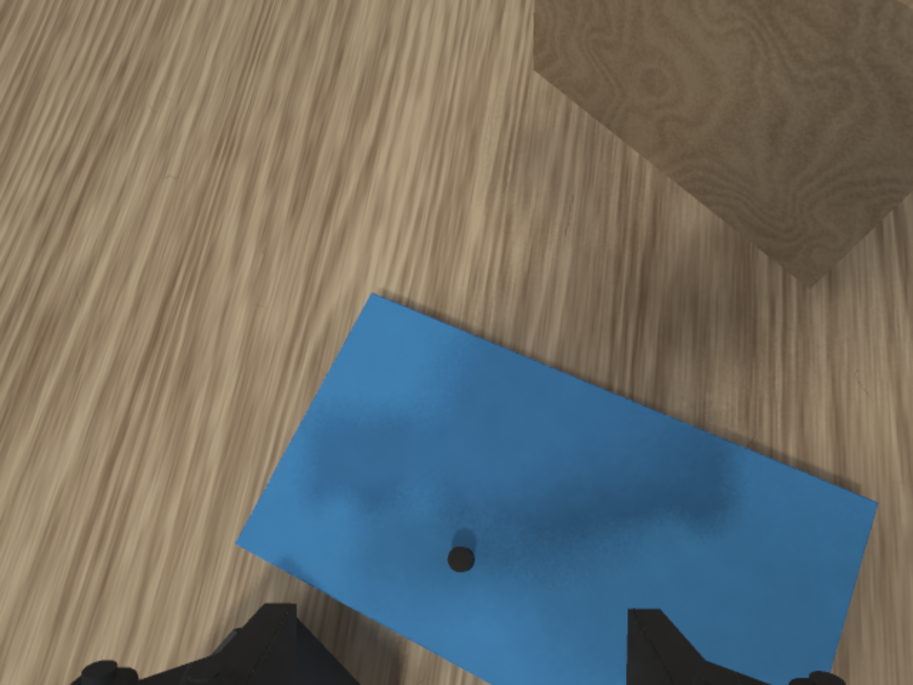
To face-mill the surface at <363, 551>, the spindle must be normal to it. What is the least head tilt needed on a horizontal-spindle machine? ~90 deg.
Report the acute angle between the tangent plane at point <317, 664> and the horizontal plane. ~90 deg.
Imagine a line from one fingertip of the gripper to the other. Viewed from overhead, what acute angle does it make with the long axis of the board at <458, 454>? ~25 deg.
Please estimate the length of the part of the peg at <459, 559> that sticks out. ~0.01 metres.
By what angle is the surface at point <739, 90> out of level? ~90 deg.
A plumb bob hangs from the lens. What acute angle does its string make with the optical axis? ~20 deg.
